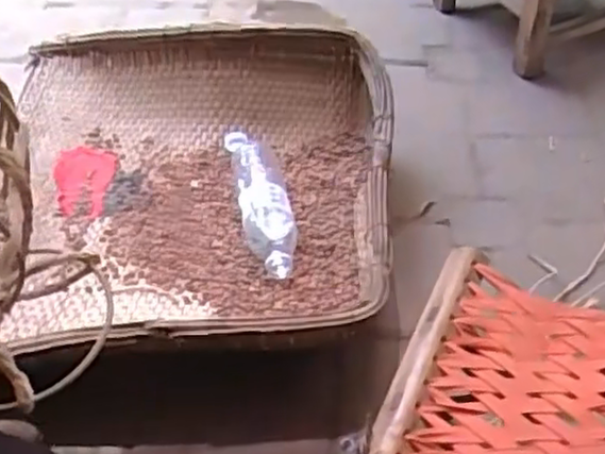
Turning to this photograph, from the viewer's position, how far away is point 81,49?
1228 millimetres

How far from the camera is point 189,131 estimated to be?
45.67 inches

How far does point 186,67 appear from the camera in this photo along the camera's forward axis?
1181mm

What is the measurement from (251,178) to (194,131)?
19.8 cm

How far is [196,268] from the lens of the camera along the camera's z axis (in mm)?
956

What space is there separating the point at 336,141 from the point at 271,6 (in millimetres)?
526

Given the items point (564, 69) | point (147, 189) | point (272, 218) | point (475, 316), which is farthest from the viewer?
point (564, 69)

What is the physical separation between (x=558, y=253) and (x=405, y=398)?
0.502 meters

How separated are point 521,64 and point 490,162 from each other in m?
0.253

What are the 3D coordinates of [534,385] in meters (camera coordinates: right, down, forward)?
(0.194, 0.133, 0.619)

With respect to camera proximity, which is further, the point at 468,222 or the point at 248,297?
the point at 468,222

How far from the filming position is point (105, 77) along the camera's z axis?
4.027 feet

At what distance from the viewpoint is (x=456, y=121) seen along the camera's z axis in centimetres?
122.6

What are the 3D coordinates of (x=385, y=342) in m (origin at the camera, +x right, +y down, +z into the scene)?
(0.097, 0.136, 0.882)

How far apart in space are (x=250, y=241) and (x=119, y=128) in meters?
0.341

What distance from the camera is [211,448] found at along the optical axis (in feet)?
2.579

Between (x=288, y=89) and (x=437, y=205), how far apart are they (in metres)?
0.287

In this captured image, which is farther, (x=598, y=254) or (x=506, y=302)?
(x=598, y=254)

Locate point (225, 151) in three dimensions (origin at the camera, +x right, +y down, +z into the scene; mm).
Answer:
(-110, -109, 1123)

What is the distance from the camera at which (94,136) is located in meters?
1.178

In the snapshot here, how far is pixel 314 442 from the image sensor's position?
78.2cm

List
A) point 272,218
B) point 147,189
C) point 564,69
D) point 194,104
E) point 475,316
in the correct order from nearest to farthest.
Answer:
point 475,316 < point 272,218 < point 147,189 < point 194,104 < point 564,69

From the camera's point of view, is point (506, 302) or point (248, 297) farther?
point (248, 297)
